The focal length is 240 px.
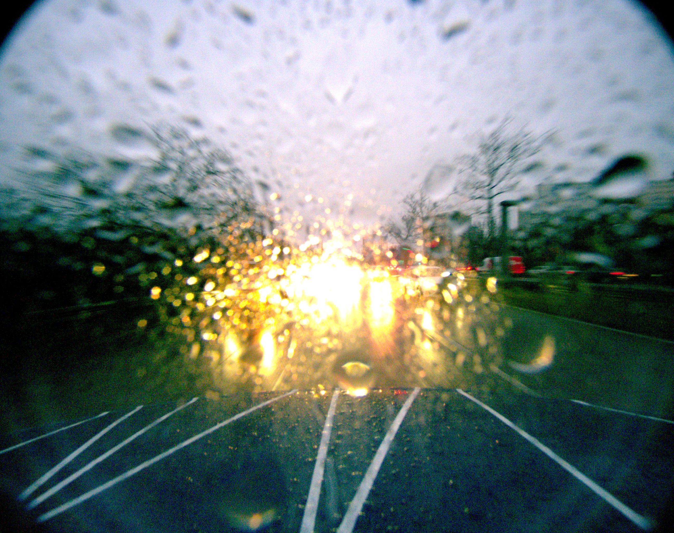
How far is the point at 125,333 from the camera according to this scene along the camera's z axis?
6081 mm

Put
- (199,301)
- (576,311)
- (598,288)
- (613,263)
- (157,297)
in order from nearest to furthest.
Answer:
(576,311) < (157,297) < (199,301) < (598,288) < (613,263)

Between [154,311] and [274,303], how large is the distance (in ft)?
12.8

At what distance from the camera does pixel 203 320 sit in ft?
26.8

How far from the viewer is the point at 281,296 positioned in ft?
32.4

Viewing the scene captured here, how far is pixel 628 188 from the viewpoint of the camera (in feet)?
56.9

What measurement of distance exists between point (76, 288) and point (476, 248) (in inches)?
2698

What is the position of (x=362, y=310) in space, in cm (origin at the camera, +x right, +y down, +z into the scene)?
(92, 157, 896)

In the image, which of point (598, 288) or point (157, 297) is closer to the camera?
point (157, 297)

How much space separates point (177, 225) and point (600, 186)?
2937 centimetres

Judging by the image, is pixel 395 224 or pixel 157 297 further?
pixel 395 224

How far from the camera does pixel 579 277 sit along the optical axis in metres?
20.2

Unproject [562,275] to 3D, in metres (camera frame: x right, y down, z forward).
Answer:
(23.91, 0.65, 25.29)

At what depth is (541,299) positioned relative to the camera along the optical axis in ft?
33.3

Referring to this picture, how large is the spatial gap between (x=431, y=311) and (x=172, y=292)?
36.8 ft

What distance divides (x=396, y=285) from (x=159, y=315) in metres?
11.8

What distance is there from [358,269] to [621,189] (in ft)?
130

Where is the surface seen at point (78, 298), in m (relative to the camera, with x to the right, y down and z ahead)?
(-7.15, 0.80, 6.51)

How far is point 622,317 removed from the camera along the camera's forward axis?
6.62 metres

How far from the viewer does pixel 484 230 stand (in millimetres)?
54475

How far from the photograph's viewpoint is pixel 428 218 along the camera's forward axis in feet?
87.2

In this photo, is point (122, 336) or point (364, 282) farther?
point (364, 282)

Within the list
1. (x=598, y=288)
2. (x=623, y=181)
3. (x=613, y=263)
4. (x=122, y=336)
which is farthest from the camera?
(x=613, y=263)
